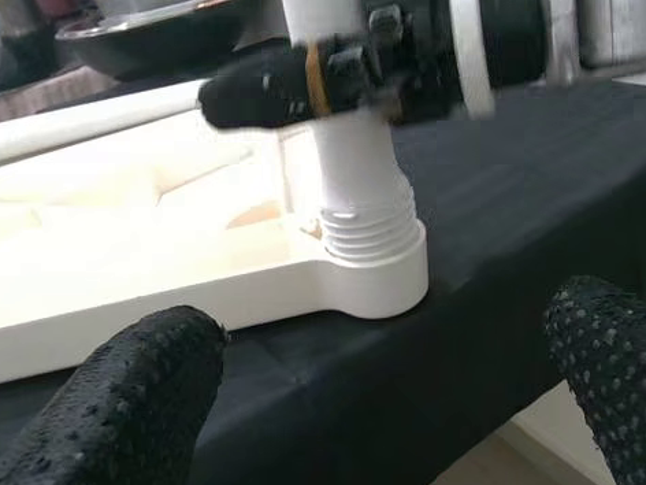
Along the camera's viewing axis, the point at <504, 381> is 13.5 inches out.
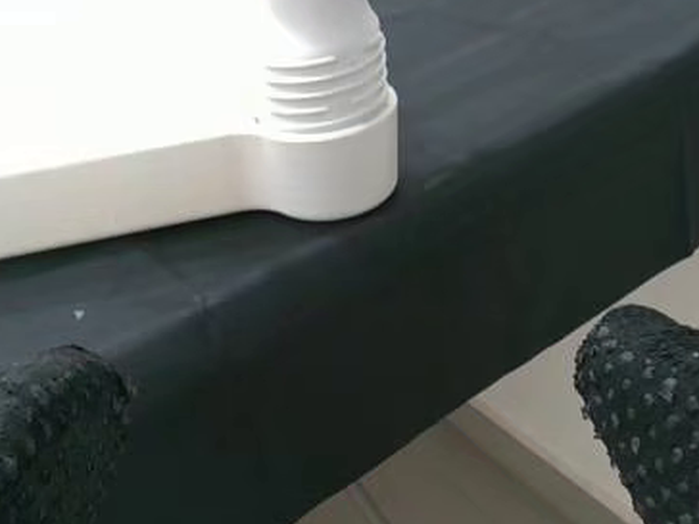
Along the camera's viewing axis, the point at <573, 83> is 14.9 inches out.
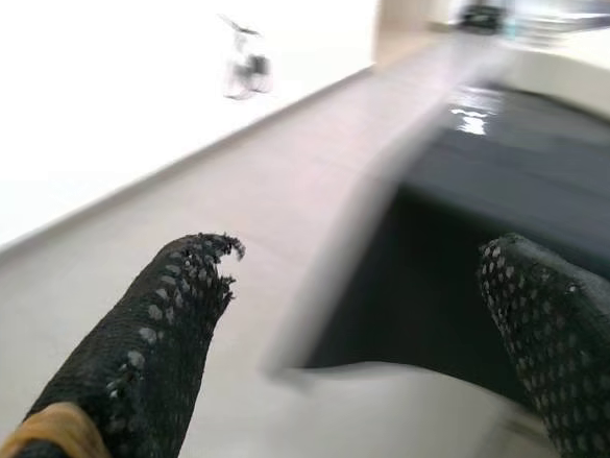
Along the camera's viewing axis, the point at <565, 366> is 2.7 inches out.
